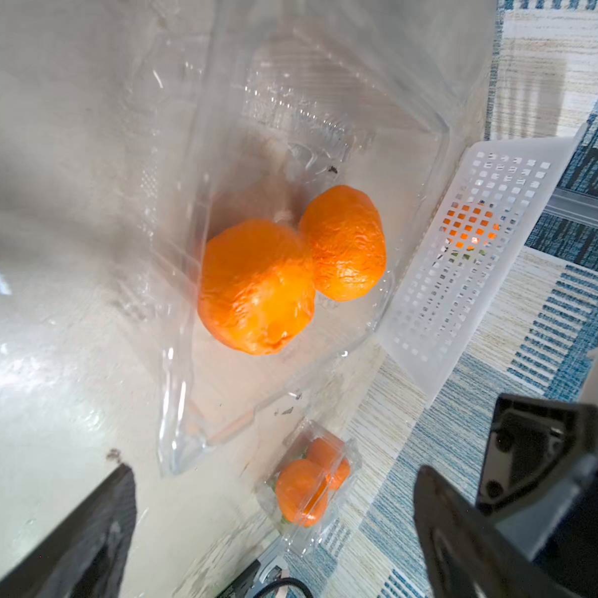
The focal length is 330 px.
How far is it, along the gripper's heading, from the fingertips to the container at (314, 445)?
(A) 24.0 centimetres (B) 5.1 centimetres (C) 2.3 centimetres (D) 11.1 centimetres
A
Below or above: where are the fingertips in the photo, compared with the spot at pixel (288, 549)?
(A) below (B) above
B
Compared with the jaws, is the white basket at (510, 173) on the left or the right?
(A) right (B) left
A
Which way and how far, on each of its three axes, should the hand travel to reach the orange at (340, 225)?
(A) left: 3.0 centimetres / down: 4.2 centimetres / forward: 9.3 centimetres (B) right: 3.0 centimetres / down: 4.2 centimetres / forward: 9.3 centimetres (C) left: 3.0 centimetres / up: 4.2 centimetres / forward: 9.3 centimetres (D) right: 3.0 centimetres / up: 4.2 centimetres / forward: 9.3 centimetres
D
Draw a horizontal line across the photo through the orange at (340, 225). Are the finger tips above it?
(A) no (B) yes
A
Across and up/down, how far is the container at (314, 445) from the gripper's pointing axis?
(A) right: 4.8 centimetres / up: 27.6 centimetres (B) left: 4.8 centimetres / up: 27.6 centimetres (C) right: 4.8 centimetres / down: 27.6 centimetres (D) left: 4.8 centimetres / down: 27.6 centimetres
C
